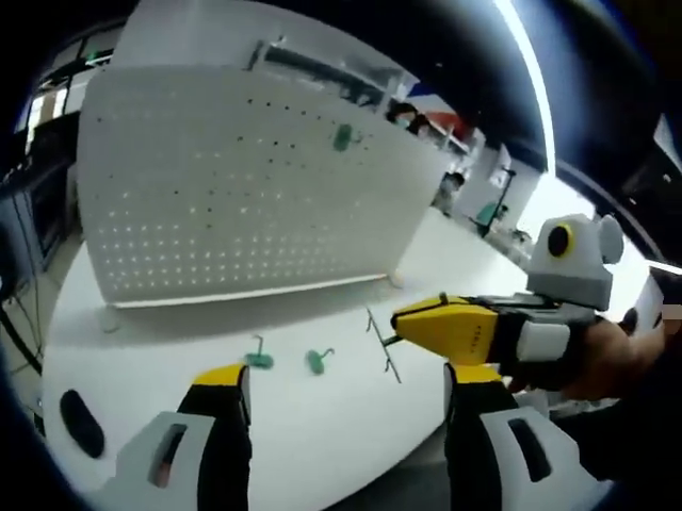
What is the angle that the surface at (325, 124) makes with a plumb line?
approximately 1 degree
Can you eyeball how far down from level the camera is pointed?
approximately 29 degrees
